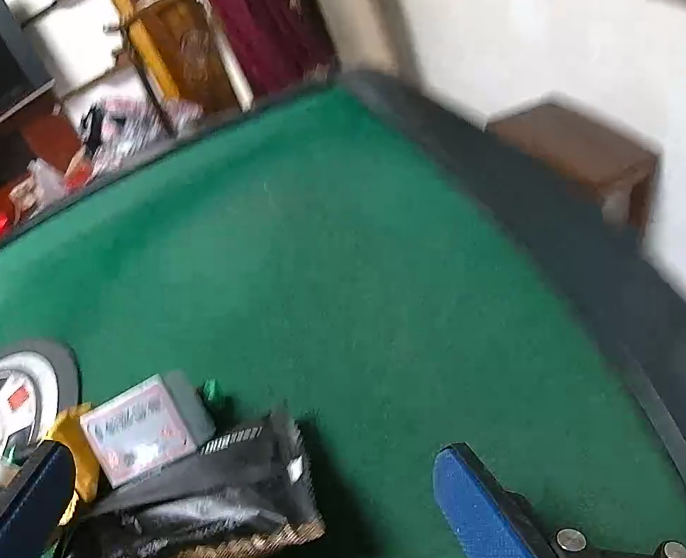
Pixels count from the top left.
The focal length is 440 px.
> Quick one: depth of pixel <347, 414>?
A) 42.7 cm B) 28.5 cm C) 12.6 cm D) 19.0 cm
D
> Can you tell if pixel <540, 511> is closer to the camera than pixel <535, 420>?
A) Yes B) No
A
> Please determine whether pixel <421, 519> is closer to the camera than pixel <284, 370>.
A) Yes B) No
A
